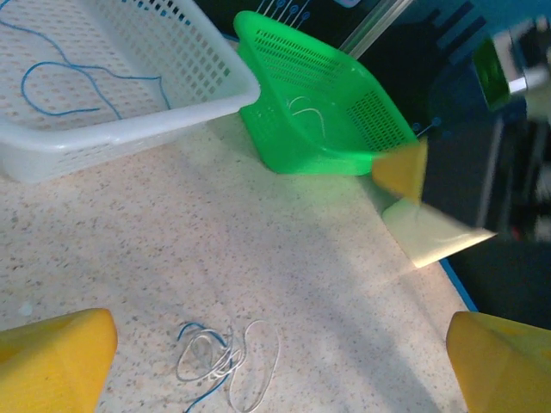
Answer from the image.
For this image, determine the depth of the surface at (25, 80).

Maybe 309 millimeters.

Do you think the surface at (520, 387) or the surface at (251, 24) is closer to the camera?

It's the surface at (520, 387).

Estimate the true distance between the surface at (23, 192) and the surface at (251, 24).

My estimate is 378 millimeters.

